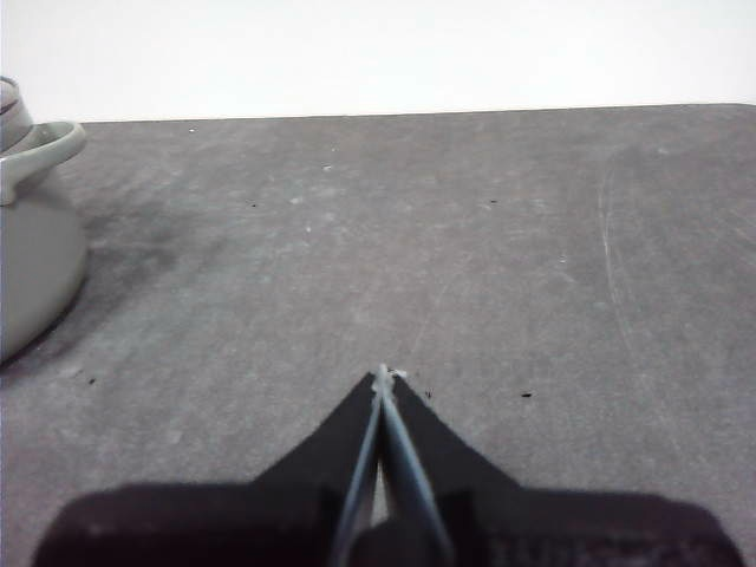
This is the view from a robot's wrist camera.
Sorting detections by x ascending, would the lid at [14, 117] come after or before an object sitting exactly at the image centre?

before

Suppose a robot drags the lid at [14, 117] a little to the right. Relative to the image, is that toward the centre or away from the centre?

toward the centre

